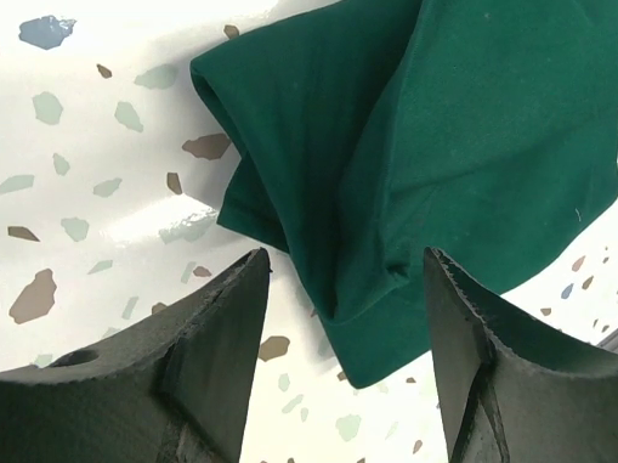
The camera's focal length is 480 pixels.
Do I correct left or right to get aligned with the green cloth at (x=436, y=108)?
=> Right.
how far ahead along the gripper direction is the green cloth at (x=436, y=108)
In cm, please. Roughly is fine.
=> About 8 cm.
